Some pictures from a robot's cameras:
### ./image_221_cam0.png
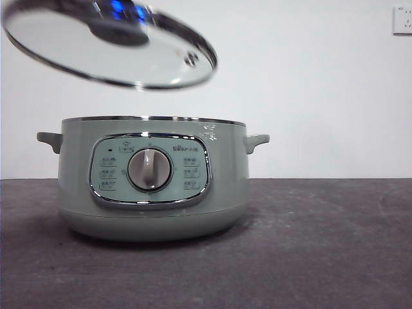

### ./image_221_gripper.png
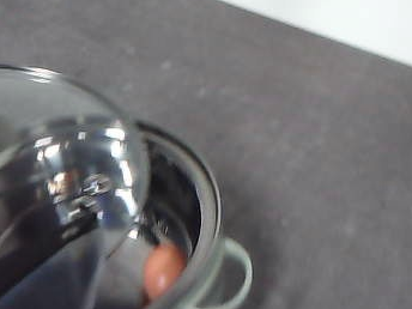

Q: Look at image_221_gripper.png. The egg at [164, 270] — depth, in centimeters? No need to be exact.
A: Around 48 centimeters
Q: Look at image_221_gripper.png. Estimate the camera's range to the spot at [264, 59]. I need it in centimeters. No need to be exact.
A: Around 82 centimeters
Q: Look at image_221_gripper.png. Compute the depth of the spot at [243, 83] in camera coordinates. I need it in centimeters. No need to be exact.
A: Around 78 centimeters
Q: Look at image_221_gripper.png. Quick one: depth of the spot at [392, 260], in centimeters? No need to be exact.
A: Around 58 centimeters
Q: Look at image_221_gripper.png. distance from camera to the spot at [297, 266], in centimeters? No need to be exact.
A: Around 58 centimeters
